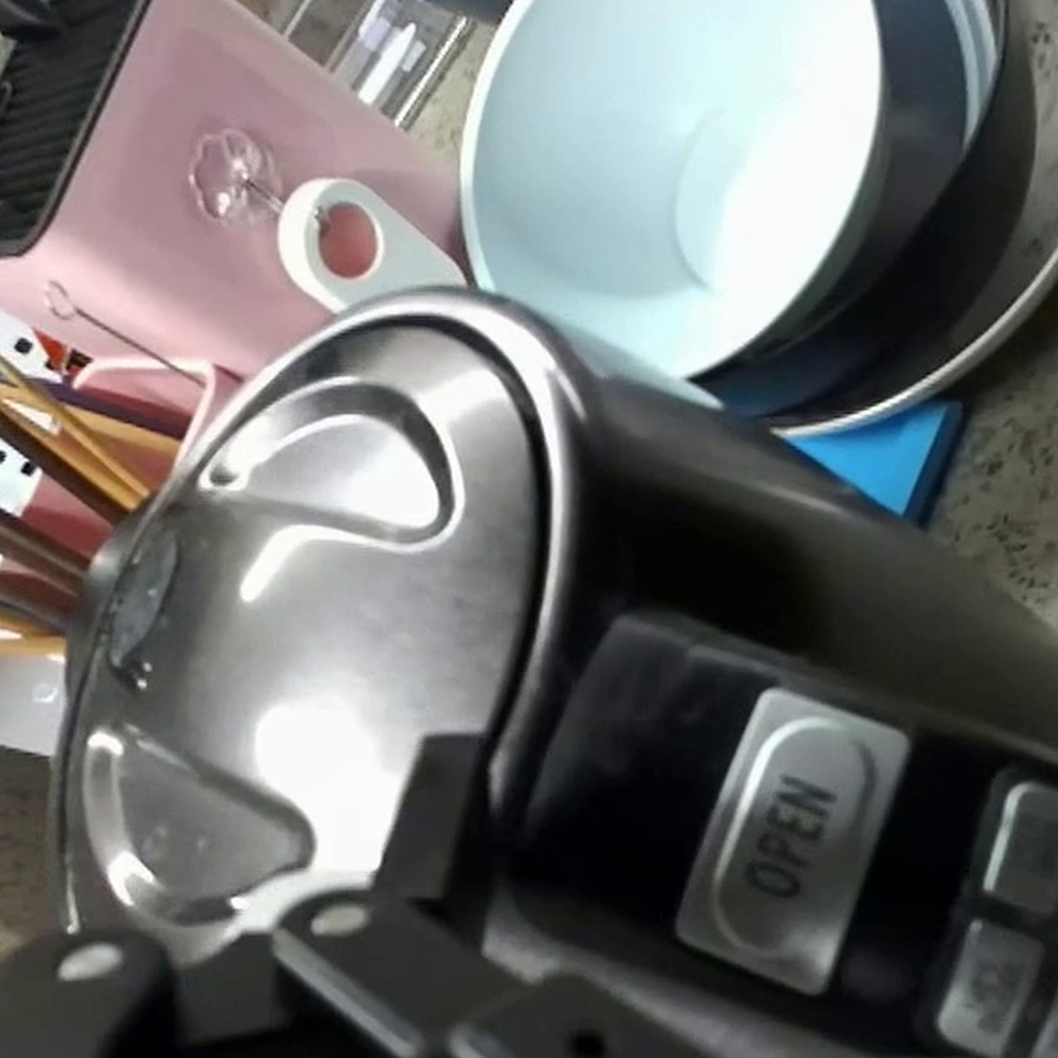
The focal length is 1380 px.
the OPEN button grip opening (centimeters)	1.8
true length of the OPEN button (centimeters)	3.0
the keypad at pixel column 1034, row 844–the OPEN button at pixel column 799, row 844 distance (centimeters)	2.5
